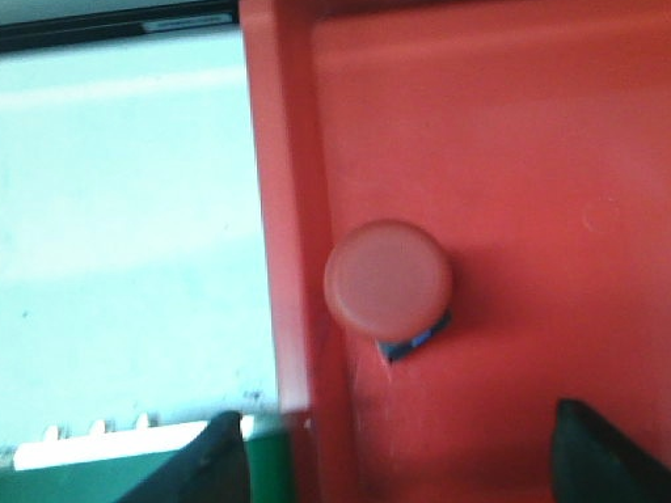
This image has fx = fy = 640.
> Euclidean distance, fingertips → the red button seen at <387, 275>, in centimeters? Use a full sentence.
Measured at the fingertips, my distance to the red button seen at <387, 275> is 8.1 centimeters.
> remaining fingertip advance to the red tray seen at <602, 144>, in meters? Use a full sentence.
Only counting the approach direction, the red tray seen at <602, 144> is forward of the fingertip plane by 0.180 meters.
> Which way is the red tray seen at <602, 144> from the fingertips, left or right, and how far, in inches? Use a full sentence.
With respect to the gripper tips, the lateral displacement of the red tray seen at <602, 144> is 3.3 inches to the right.
